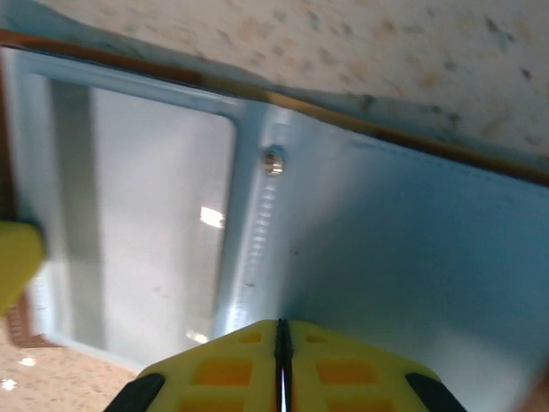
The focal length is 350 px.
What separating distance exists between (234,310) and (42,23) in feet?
0.30

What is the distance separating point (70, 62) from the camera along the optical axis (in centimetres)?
8.4

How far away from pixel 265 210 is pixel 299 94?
0.03 m

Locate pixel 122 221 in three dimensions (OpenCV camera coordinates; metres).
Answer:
(-0.042, 0.004, 0.096)

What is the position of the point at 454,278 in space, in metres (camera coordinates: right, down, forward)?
(0.042, 0.017, 0.080)

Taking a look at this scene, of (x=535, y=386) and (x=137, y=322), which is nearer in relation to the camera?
(x=535, y=386)

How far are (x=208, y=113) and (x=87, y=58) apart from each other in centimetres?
3.8

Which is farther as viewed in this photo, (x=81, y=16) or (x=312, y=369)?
(x=81, y=16)

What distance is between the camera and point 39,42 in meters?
0.09

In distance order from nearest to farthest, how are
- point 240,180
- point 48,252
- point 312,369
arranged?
point 312,369 → point 240,180 → point 48,252

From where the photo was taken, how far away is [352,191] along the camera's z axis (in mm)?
79

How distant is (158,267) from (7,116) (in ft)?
0.18

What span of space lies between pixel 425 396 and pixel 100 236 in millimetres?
89

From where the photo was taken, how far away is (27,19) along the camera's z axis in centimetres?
9.3

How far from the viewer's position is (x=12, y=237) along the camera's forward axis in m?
0.09

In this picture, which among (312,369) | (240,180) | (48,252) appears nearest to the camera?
(312,369)

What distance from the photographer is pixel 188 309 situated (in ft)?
0.33

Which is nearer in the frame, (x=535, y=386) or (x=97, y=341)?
(x=535, y=386)

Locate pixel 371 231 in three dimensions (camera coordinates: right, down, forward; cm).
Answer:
(2.3, 0.6, 8.1)

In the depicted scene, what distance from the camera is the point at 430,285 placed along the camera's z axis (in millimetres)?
82

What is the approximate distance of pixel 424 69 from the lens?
0.228 feet

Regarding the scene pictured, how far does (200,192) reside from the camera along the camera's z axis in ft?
0.29

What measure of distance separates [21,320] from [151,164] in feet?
0.27
